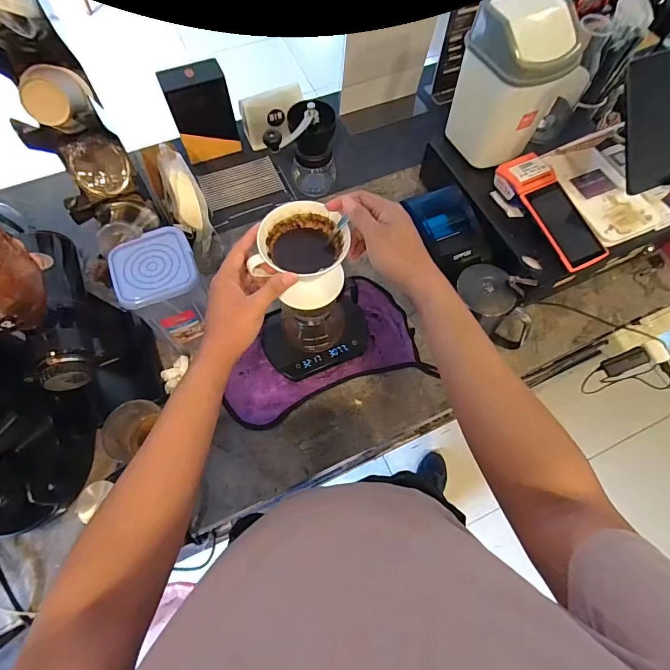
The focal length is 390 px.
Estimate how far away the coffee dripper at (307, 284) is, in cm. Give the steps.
Opposite edges: (298, 200), (299, 310)
Physical size ~ 14.6 cm
Size in the image = sqrt((299 - 298)**2 + (310 - 200)**2) = 110 px
Depth = focal length * physical size / size in the image = 390 * 14.6 / 110 = 51.8 cm
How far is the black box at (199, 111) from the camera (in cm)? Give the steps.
Opposite edges: (188, 64), (215, 159)
Physical size ~ 19.9 cm
Size in the image = sqrt((215 - 188)**2 + (159 - 64)**2) = 99 px
Depth = focal length * physical size / size in the image = 390 * 19.9 / 99 = 78.4 cm
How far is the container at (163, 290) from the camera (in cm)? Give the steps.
Opposite edges: (143, 234), (190, 353)
Physical size ~ 19.1 cm
Size in the image = sqrt((190 - 143)**2 + (353 - 234)**2) = 128 px
Depth = focal length * physical size / size in the image = 390 * 19.1 / 128 = 58.2 cm
